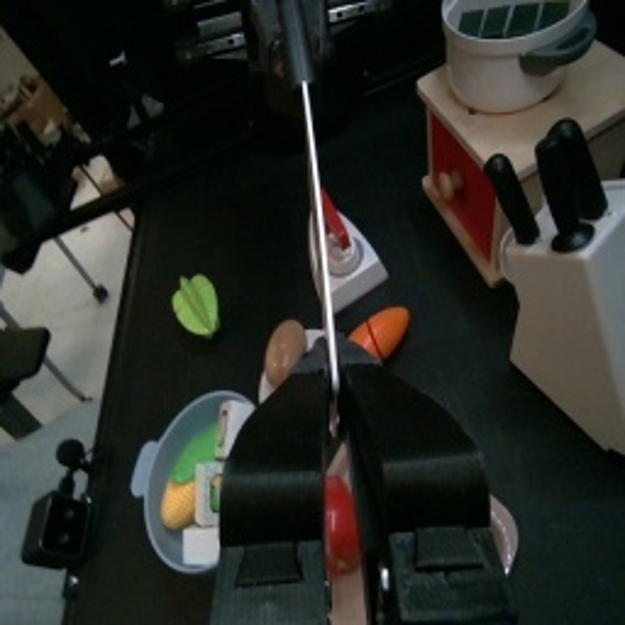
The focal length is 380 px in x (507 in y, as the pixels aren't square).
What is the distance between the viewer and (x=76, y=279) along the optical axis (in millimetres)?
1709

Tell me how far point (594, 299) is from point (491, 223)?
0.14 m

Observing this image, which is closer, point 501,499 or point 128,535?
point 501,499

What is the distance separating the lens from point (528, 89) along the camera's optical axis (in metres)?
0.33

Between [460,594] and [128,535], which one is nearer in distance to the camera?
[460,594]

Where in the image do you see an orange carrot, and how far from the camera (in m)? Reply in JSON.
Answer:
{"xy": [379, 335], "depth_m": 0.375}

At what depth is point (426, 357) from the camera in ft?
1.25

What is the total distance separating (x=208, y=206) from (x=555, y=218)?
19.76 inches

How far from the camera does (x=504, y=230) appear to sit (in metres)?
0.36

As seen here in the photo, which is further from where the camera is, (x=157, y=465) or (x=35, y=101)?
(x=35, y=101)

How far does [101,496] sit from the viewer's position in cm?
41.3

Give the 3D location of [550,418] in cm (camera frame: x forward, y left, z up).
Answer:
(32.0, -20.1, -6.7)

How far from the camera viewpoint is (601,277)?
0.780 feet

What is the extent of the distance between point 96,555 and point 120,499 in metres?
0.04

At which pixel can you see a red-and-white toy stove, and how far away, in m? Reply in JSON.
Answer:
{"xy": [465, 147], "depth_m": 0.354}

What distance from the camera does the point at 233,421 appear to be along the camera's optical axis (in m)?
0.33

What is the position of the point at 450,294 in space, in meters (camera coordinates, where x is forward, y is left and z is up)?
(0.409, -0.148, 0.015)

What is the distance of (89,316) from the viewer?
5.094ft

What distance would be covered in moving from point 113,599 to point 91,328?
1.35 metres
